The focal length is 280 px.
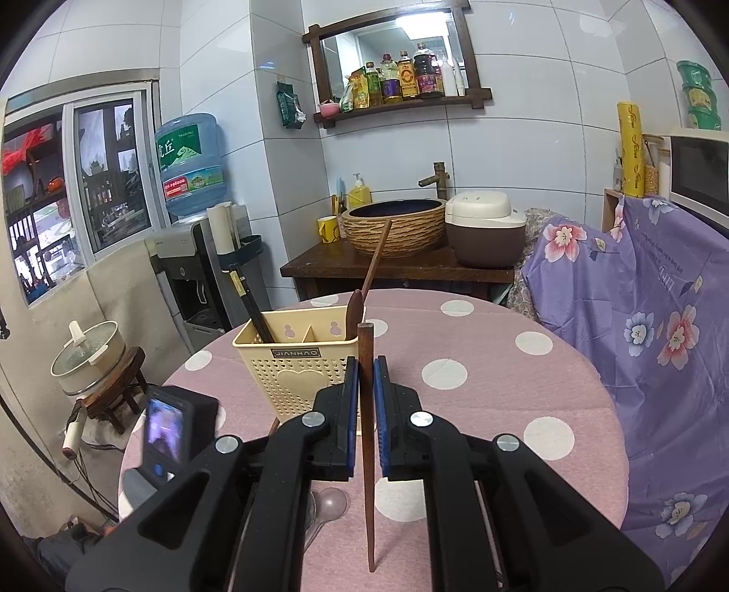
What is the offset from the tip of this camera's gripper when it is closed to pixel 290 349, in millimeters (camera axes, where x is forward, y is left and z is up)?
(137, 74, -18)

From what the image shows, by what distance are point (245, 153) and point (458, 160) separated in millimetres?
845

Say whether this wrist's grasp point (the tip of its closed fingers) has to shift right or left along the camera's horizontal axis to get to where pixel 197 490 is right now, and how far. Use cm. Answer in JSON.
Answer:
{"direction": "left", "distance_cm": 4.2}

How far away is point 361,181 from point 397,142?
239mm

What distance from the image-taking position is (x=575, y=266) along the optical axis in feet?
1.896

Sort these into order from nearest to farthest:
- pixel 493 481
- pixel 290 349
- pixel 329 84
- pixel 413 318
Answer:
pixel 493 481, pixel 290 349, pixel 413 318, pixel 329 84

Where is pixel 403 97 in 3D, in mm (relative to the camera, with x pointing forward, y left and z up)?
(898, -151, 771)

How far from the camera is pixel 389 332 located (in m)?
0.529

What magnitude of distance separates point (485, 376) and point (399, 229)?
21.28 inches

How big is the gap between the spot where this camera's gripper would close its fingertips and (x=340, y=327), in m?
0.201

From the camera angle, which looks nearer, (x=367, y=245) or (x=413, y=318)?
(x=413, y=318)

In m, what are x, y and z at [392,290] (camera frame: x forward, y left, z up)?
(0.685, -0.066, 0.008)

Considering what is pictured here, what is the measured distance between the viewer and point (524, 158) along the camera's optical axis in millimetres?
901

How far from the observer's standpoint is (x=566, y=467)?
210mm

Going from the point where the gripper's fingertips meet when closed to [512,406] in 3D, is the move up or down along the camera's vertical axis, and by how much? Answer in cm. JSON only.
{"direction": "down", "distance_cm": 11.5}

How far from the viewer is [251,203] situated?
0.993 meters

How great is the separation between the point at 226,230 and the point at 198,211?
197 millimetres

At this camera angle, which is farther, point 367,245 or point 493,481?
point 367,245

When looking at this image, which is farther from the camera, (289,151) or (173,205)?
(289,151)

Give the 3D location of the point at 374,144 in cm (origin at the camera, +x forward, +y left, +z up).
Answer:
(110.4, -3.9, 65.4)

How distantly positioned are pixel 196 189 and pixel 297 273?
0.494 meters

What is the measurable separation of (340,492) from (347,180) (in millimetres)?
1232

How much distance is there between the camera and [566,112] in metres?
0.724

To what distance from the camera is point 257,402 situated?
399 mm

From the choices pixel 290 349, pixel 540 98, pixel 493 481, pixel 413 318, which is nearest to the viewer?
pixel 493 481

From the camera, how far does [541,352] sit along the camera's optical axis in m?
0.397

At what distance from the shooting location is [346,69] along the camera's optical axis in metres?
0.981
